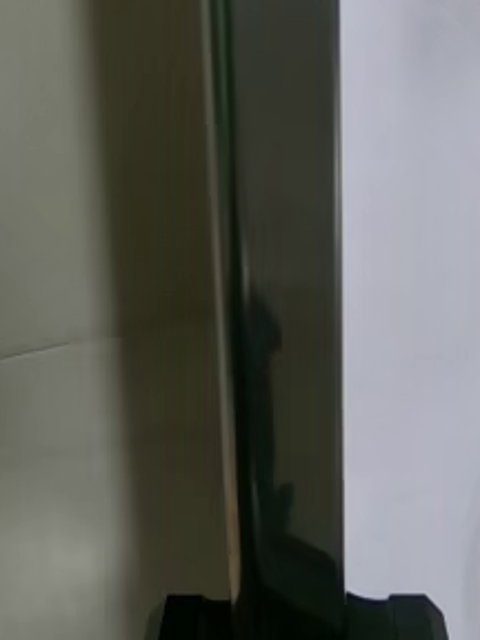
| depth reading for the point at x=7, y=276 (centimetres) | 10 |
| depth at the point at x=443, y=112 (centimetres) | 12 |
| closest to lens, the point at x=463, y=290 or the point at x=96, y=210 | point at x=96, y=210 |
| the point at x=370, y=1 observed depth (centimetres) | 11 |
| the point at x=138, y=65 depth from viewpoint (centimetres) | 10 |
